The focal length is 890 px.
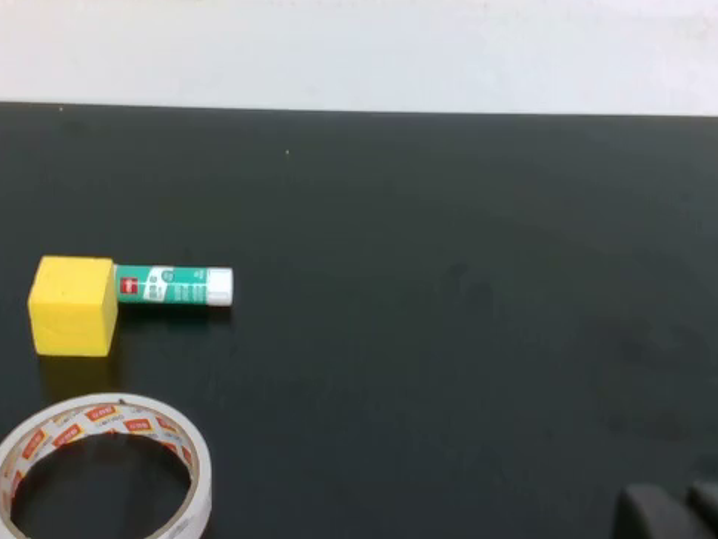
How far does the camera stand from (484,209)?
58.5 centimetres

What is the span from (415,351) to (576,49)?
0.325 meters

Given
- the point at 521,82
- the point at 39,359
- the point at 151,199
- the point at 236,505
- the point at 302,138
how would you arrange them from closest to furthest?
1. the point at 236,505
2. the point at 39,359
3. the point at 151,199
4. the point at 302,138
5. the point at 521,82

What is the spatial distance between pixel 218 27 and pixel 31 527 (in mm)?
397

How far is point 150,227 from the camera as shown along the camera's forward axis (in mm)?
534

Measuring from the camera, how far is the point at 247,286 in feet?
1.643

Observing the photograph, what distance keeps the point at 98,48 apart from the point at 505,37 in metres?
0.296

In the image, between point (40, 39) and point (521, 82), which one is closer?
point (40, 39)

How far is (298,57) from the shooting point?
663 mm

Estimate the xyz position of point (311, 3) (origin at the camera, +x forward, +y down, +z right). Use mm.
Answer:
(642, -188, -34)

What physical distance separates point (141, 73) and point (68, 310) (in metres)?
0.279

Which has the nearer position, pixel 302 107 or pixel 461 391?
pixel 461 391

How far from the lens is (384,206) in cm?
57.7

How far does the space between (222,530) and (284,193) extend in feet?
0.851

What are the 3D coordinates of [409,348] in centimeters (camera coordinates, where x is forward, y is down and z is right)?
(47.4, 4.2, 2.7)

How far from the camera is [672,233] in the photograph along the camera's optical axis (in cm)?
58.5

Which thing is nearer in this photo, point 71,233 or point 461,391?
point 461,391

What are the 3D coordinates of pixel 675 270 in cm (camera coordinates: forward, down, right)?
(55.3, 0.1, 19.0)

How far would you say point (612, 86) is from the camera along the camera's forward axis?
706 mm

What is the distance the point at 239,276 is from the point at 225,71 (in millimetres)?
217

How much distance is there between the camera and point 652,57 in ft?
2.285

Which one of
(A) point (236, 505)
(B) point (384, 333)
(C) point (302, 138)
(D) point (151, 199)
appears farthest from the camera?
(C) point (302, 138)

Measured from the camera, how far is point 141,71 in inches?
25.76
